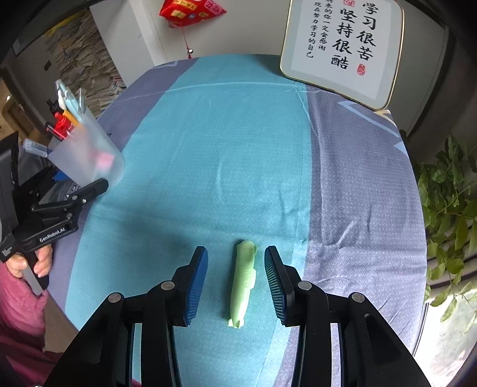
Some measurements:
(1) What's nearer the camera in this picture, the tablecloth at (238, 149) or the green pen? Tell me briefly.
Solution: The green pen.
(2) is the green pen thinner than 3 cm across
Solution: yes
